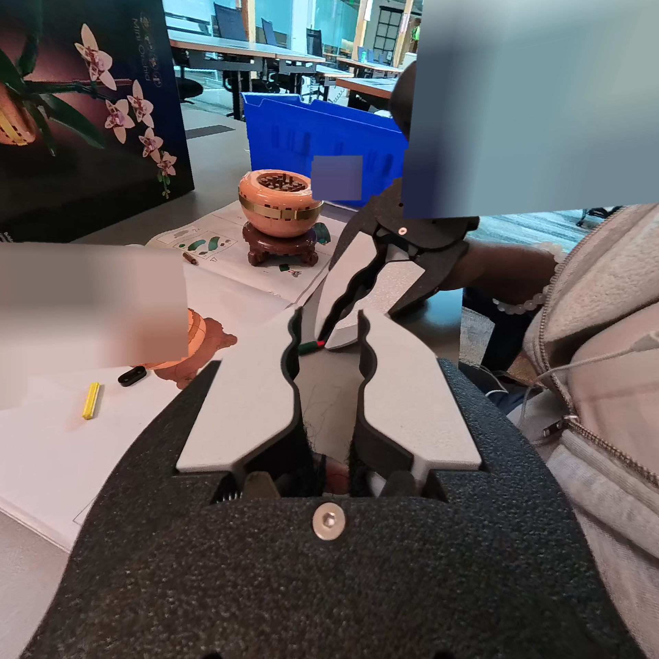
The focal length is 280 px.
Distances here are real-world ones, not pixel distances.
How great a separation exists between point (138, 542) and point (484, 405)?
8.4 centimetres

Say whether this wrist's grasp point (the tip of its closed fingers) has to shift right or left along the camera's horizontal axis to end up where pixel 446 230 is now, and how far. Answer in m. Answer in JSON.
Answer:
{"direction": "right", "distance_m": 0.082}

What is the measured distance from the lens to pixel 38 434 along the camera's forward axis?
0.481ft

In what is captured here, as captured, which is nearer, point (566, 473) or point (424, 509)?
point (424, 509)

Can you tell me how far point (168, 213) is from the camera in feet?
1.095

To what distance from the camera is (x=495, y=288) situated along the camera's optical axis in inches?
10.69

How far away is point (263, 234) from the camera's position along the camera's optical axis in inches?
10.98

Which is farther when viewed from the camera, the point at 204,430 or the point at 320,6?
the point at 320,6

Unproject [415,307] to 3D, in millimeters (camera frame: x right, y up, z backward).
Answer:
(88, 22, -281)

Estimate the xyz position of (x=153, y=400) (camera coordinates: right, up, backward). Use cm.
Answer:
(-10.8, -4.3, -16.9)

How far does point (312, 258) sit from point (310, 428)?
0.184 metres

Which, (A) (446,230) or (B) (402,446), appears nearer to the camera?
(B) (402,446)

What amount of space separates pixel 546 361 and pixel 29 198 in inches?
16.71

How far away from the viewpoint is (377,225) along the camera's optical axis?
0.218m

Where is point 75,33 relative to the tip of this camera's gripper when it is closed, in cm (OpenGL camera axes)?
(-19.9, 22.3, -7.2)

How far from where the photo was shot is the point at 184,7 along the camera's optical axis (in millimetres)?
3764

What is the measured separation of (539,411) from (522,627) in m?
0.265

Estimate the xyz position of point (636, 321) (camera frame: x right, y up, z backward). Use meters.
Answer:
(0.180, 0.005, -0.162)

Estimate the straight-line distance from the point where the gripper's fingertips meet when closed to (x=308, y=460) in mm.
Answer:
86

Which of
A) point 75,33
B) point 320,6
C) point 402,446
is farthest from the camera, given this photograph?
point 320,6

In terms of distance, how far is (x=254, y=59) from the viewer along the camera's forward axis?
2347mm

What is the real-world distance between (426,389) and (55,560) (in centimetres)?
16.6

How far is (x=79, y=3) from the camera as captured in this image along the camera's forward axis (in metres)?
0.213

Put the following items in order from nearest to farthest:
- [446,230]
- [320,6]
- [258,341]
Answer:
[258,341] → [446,230] → [320,6]

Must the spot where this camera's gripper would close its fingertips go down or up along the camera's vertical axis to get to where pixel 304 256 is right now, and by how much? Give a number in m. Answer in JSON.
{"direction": "up", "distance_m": 0.068}

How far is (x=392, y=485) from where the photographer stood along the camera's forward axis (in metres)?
0.058
